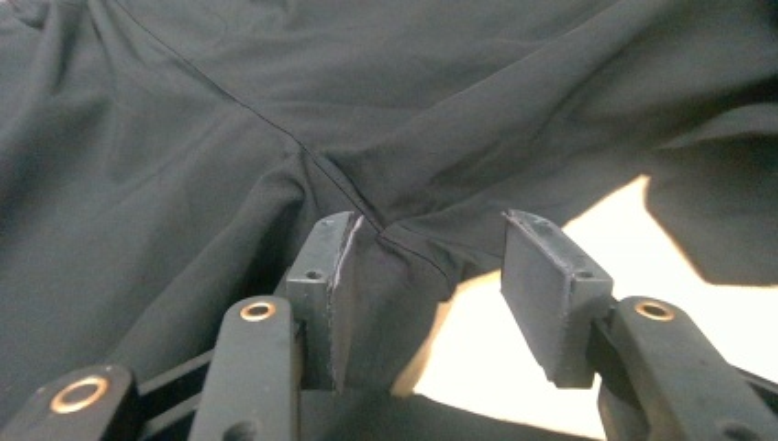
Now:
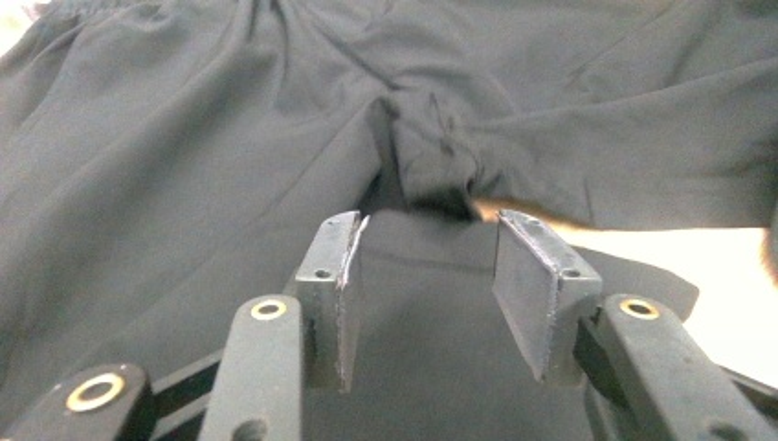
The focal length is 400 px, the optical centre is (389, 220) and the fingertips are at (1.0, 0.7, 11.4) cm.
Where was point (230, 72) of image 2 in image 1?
[32, 140]
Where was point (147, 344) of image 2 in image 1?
out of view
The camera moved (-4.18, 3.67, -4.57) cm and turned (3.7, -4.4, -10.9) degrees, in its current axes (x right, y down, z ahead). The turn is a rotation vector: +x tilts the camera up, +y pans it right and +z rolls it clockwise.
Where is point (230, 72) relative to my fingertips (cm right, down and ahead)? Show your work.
In image 1: (32, 140)
Lens distortion: small
Corrected for the turn = (32, 140) rotated by (-3.7, 4.4, 10.9) degrees = (105, 112)
Shift in x = 105 - 230 = -125 px
Pixels from centre = 105 - 389 = -284 px
Depth = (focal length * move right - pixels from centre * move ahead) / shift = (400 * (-4.18) - (-284) * (-4.57)) / (-125) = (-1672 - 1297.88) / (-125) = -2969.88 / (-125) = 23.8 cm
Right of the camera = (x - centre x) * depth / focal length = (230 - 389) * 23.8 / 400 = -9.5 cm
Down from the camera = (y - centre y) * depth / focal length = (72 - 220) * 23.8 / 400 = -8.8 cm
From the fingertips = (right, down, depth) - fingertips = (-9.5, -8.8, 23.8) - (1.0, 0.7, 11.4) = (-10.5, -9.5, 12.4) cm
Between the fingers? no
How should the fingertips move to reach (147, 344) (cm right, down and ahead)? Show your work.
In image 1: out of view, so can't triangulate
Depth by eye ≈ 14.7 cm
Right of the camera = (x - centre x) * depth / focal length = (147 - 389) * 14.7 / 400 = -8.9 cm
Down from the camera = (y - centre y) * depth / focal length = (344 - 220) * 14.7 / 400 = 4.6 cm
From the fingertips = (right, down, depth) - fingertips = (-8.9, 4.6, 14.7) - (1.0, 0.7, 11.4) = (-9.9, 3.9, 3.3) cm
Between the fingers? no
